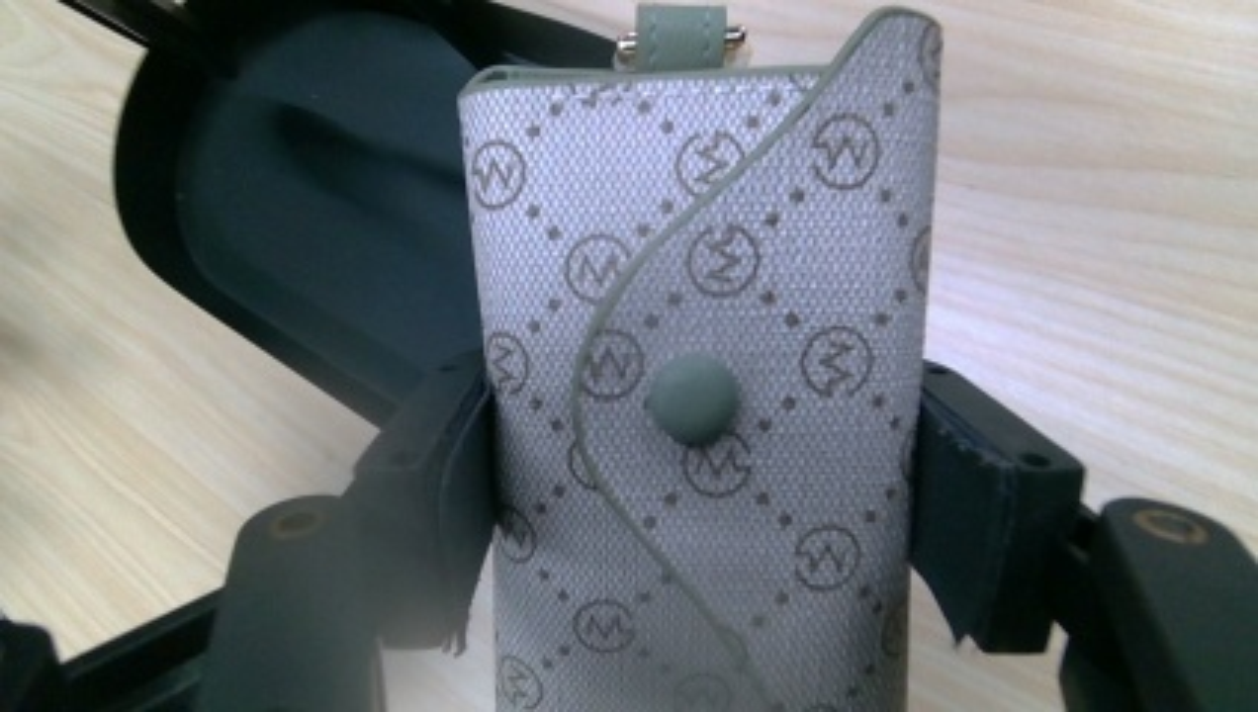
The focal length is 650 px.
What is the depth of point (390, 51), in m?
0.28
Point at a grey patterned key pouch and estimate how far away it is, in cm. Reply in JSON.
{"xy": [701, 200], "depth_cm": 7.4}
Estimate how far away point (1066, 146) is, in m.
0.19
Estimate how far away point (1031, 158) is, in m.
0.19
